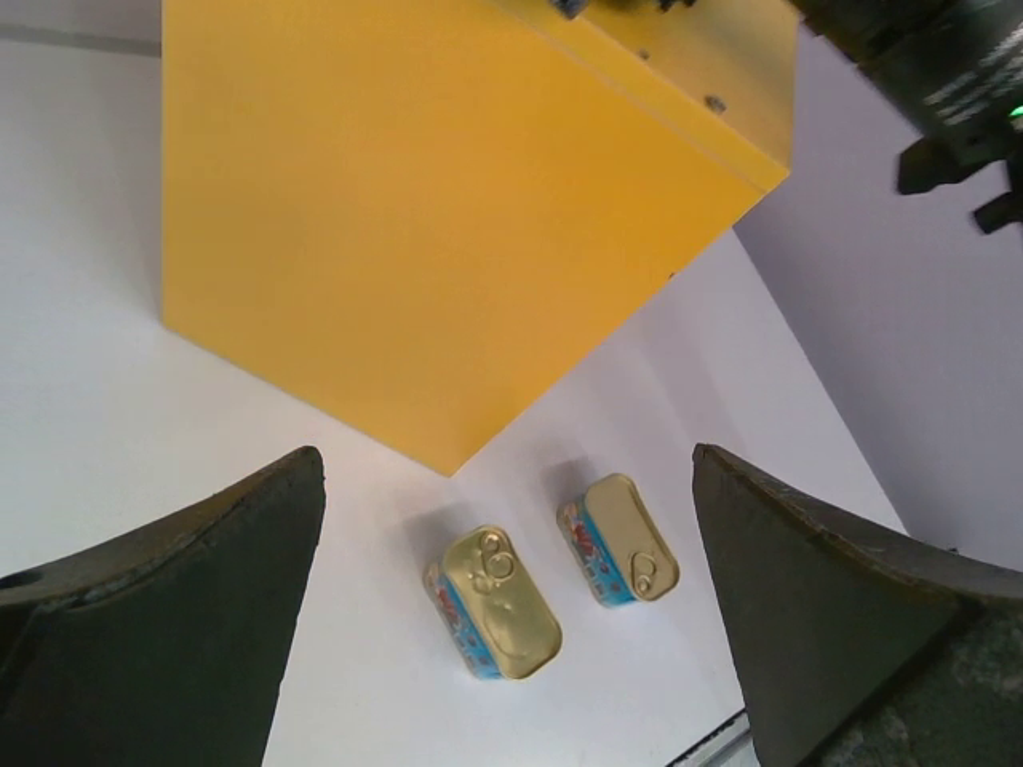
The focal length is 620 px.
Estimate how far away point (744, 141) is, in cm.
22.3
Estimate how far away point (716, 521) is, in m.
0.131
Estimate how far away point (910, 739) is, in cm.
7.0
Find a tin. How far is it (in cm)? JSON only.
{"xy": [505, 631], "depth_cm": 41.2}
